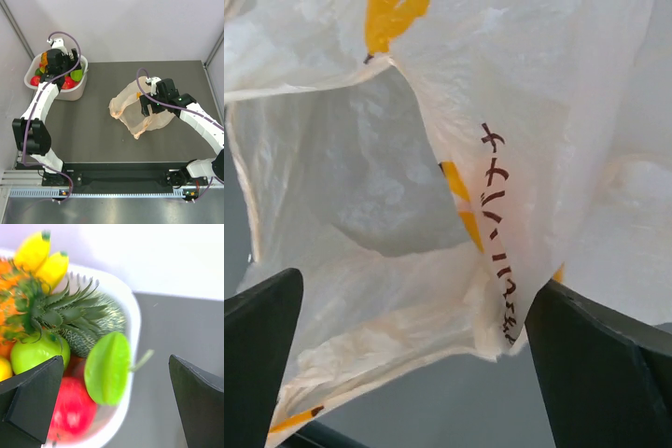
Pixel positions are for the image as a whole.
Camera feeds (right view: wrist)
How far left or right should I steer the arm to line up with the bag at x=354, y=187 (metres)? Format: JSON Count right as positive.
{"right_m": -0.05}
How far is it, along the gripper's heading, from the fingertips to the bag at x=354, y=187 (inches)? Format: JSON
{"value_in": 5}
